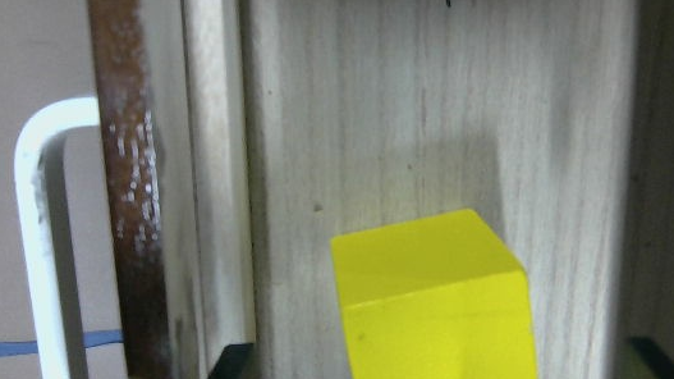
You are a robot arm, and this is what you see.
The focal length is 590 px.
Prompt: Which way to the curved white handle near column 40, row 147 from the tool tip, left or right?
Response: Left

